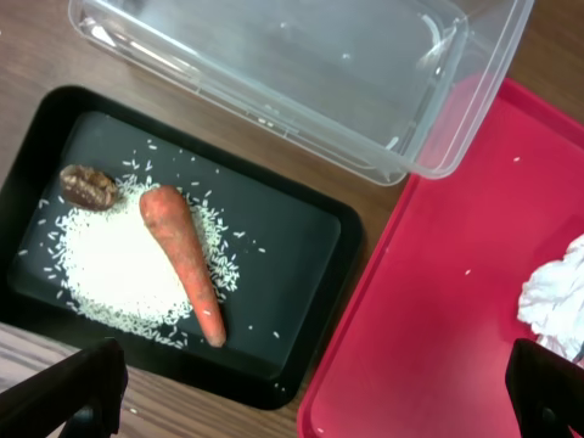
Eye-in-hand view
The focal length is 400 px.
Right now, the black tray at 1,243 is 0.32 m from the gripper tips.
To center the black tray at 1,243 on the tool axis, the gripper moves 0.25 m left and 0.08 m down.
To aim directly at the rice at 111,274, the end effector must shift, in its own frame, down.
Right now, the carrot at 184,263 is 0.25 m from the gripper tips.
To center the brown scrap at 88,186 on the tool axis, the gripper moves 0.18 m left and 0.04 m down.
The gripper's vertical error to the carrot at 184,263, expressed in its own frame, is 0.10 m down.
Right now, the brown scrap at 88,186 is 0.28 m from the gripper tips.
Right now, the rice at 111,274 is 0.30 m from the gripper tips.
